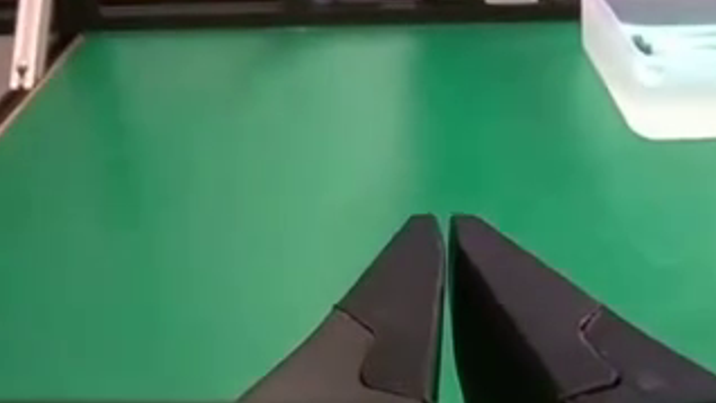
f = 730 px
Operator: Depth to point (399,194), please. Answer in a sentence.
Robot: I'd estimate 0.467 meters.
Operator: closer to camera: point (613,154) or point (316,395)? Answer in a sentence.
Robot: That would be point (316,395).
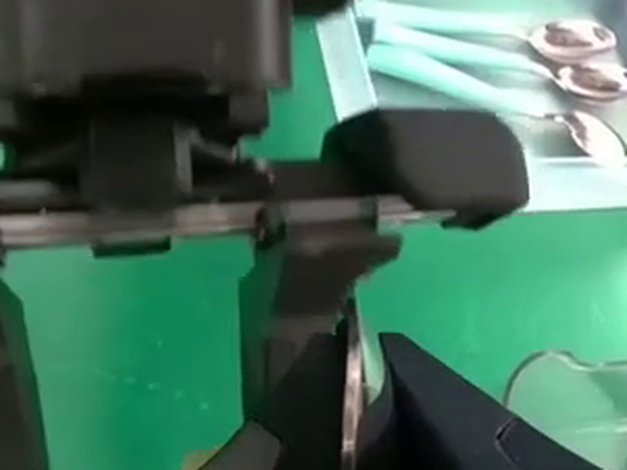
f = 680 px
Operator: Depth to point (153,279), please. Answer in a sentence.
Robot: I'd estimate 0.345 meters.
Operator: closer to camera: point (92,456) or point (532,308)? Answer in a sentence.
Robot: That would be point (92,456).
